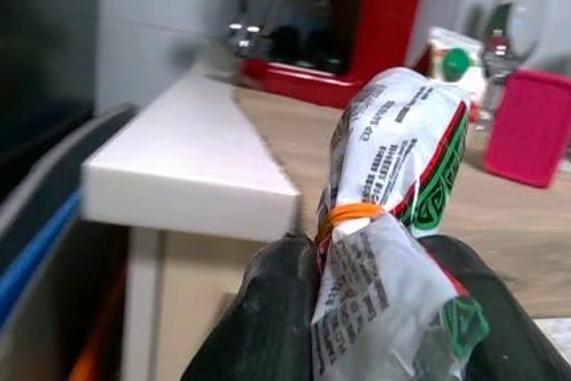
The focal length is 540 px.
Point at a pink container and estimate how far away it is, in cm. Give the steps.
Pixel: (537, 113)
Endpoints: (518, 180), (549, 73)
Size in pixels = sqrt((549 - 518)^2 + (180 - 73)^2) = 111 px
Real size ≈ 9.2 cm
Depth = focal length * real size / size in pixels = 540 * 9.2 / 111 = 44.8 cm
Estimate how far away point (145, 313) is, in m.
0.367
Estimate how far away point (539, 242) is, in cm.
35.6
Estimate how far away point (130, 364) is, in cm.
38.0
